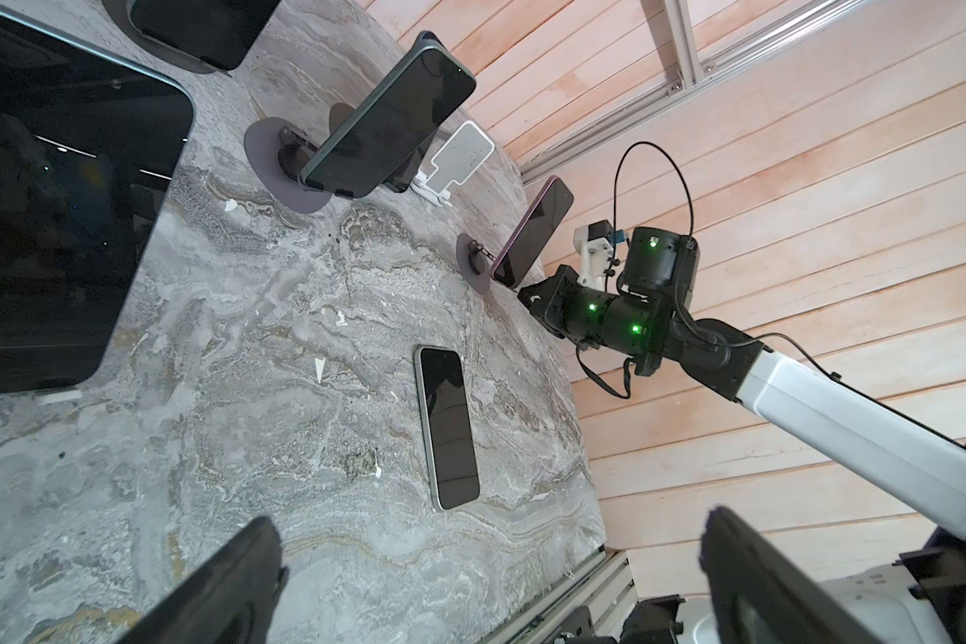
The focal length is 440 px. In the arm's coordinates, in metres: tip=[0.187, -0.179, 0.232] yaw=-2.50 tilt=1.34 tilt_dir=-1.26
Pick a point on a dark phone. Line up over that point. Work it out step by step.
Dark phone: pixel (426, 86)
Going straight down, the gripper lands at: (62, 618)
Offset right in the image ≈ 0.017 m
Offset up in the image ≈ 0.289 m
Image right, in the arm's axes = (cos(yaw), sin(yaw)) = (cos(-2.50), sin(-2.50)) = (-0.801, -0.598)
Image up, in the arm's axes = (-sin(yaw), cos(yaw)) = (0.598, -0.801)
Move = offset right × image right + offset up × image up = 0.017 × (-0.801, -0.598) + 0.289 × (0.598, -0.801) = (0.159, -0.242) m
Goal = tip + move = (0.187, -0.179) + (0.159, -0.242) = (0.346, -0.421) m
Distance to move = √(0.159² + (-0.242)²) = 0.290 m
Lined up to begin with (within 0.02 m)? 0.290 ≥ 0.02, so no
